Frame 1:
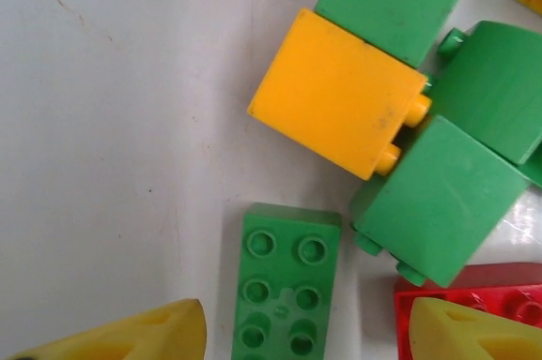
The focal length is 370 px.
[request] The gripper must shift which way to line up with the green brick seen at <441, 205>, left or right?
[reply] right
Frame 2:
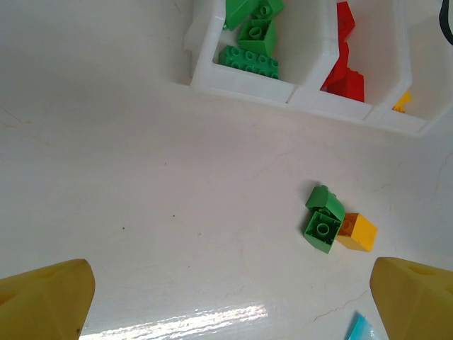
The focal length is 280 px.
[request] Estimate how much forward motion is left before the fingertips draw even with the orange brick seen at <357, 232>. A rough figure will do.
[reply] 19 cm
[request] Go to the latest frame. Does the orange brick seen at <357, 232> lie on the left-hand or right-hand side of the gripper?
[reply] right
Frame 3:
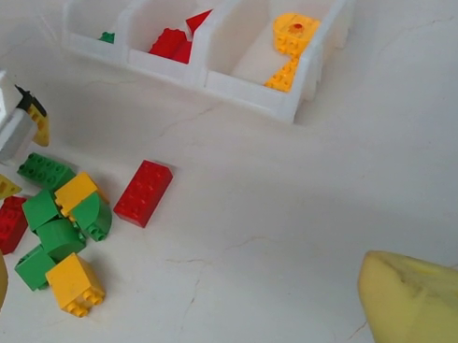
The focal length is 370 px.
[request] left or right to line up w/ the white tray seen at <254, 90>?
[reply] right
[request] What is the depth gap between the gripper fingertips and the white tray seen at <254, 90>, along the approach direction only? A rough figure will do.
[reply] 29 cm
